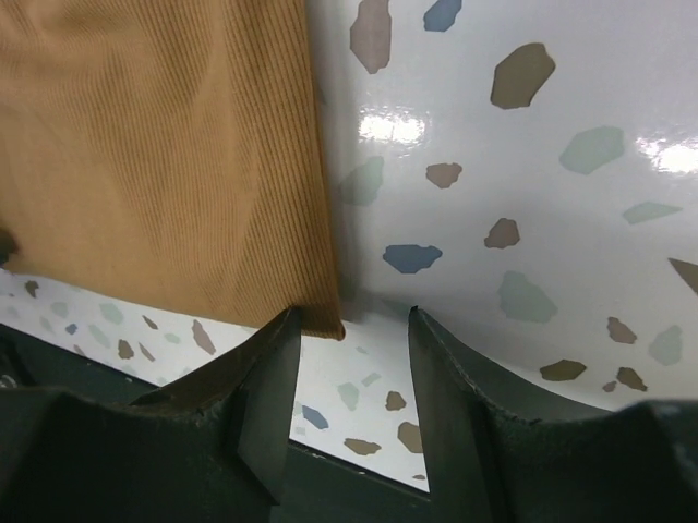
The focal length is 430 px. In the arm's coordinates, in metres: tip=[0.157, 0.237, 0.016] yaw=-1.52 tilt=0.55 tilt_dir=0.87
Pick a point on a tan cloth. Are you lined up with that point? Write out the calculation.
Tan cloth: pixel (164, 182)
Going straight down, the gripper lands at: (365, 304)
Offset right in the image ~ -0.066 m
Offset up in the image ~ 0.043 m
Image right, in the arm's axes = (cos(yaw), sin(yaw)) = (cos(-1.52), sin(-1.52)) = (0.051, -0.999)
Image up, in the arm's axes = (-sin(yaw), cos(yaw)) = (0.999, 0.051)
Move = offset right * image right + offset up * image up = -0.066 * (0.051, -0.999) + 0.043 * (0.999, 0.051) = (0.040, 0.068) m
Goal = tip + move = (0.157, 0.237) + (0.040, 0.068) = (0.197, 0.305) m
Distance to move = sqrt(0.040**2 + 0.068**2) = 0.079 m
Lined up (within 0.02 m)? 0.079 >= 0.02, so no
